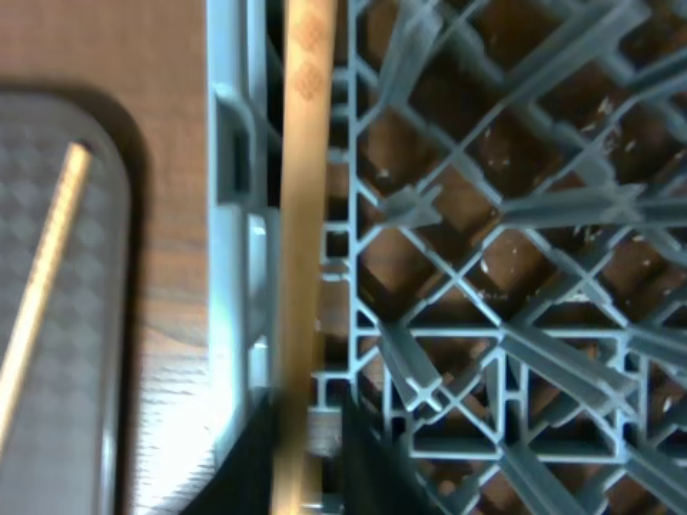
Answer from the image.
Q: Would you say the surface at (179, 57) is behind the surface at (676, 356), depth-wise, from the camera's view?
A: Yes.
Q: Of the surface at (414, 146) and the surface at (236, 371), is the latter farther from the camera?
A: No.
Q: How far is the surface at (544, 85) from me, looking through this camera?
A: 18.8 centimetres.
Q: camera to the surface at (332, 389) distance pls
A: 21.3 centimetres.
Q: Tell me if the surface at (138, 235) is nearer to the camera than 10 centimetres.
A: No.
